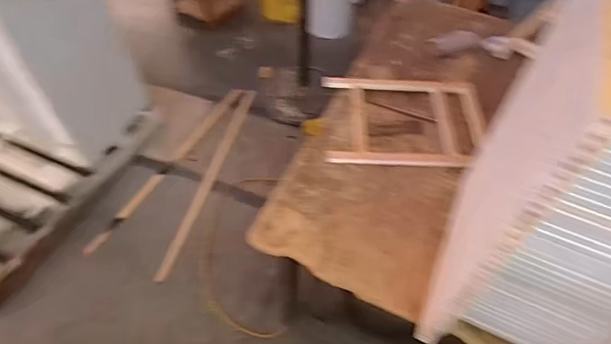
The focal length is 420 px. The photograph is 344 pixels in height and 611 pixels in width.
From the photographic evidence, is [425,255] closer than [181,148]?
Yes

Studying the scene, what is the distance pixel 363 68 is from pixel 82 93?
1180 mm

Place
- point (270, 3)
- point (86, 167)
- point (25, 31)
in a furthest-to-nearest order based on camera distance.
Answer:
1. point (270, 3)
2. point (86, 167)
3. point (25, 31)

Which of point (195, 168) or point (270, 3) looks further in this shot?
point (270, 3)

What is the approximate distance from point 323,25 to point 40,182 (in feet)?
4.94

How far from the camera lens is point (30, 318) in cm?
153.3

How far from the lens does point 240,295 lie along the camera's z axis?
163.7 centimetres

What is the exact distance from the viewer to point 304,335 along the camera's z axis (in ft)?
5.17

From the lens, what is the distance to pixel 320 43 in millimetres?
2129

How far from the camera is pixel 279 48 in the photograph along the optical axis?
2.22 m

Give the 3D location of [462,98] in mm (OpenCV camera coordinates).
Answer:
(445, -209, 1204)

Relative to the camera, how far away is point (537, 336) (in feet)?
2.33

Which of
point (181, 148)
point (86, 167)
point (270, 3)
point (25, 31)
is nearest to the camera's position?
point (25, 31)

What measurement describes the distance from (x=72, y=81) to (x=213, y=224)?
2.641 ft

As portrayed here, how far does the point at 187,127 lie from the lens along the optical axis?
6.957 ft

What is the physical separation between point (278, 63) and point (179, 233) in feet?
3.46

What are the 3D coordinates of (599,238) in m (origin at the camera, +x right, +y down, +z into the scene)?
(0.372, 0.084, 0.536)

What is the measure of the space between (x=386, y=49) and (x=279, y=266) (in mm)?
910

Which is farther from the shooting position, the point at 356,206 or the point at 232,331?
the point at 232,331

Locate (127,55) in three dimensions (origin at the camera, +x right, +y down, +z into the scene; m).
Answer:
(-0.797, -0.522, 1.898)

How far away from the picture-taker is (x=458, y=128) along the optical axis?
112.7 centimetres

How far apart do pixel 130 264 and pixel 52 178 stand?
1.851 feet

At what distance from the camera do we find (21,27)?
1.42 meters
